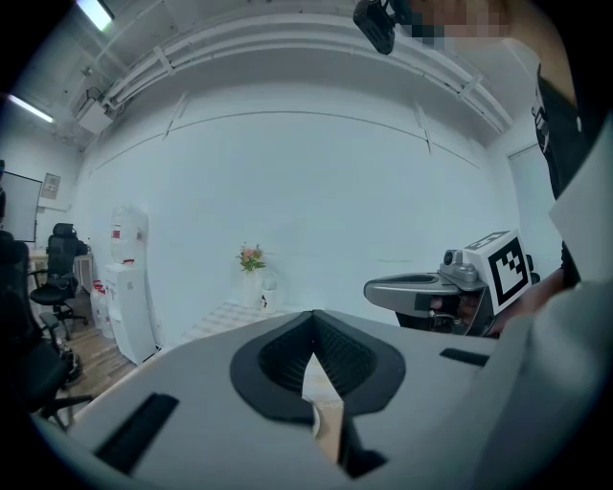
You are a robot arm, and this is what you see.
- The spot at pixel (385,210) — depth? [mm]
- About 900 millimeters.
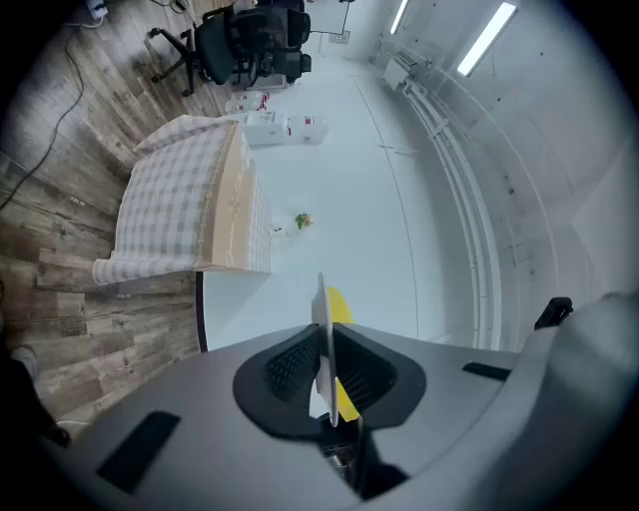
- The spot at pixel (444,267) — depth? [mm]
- About 1498 millimeters.
